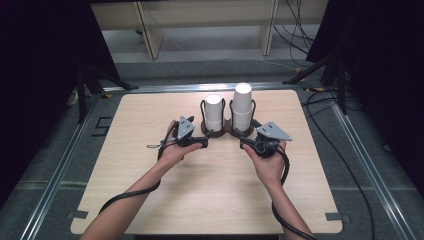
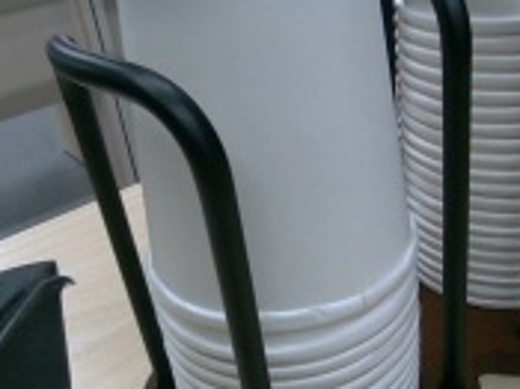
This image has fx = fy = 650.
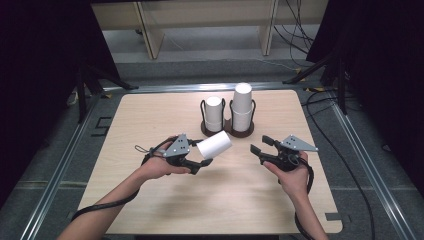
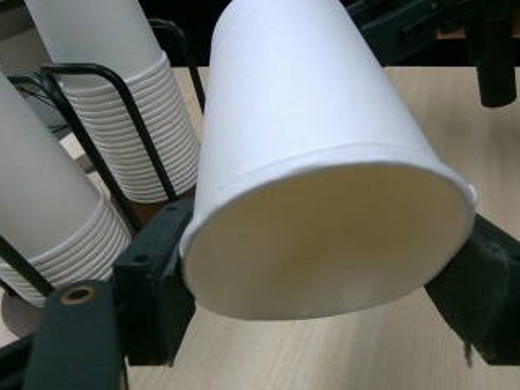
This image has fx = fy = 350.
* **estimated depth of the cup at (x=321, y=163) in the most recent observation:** 4.9 cm
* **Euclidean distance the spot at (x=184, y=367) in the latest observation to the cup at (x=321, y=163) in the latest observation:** 18.2 cm
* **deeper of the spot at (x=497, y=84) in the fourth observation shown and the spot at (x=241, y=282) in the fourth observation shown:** the spot at (x=497, y=84) in the fourth observation shown
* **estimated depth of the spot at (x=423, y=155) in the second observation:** 21.1 cm
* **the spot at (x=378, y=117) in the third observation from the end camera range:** 14.5 cm
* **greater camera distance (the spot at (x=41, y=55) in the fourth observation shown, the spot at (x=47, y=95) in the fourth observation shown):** the spot at (x=41, y=55) in the fourth observation shown
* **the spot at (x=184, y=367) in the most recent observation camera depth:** 19.4 cm
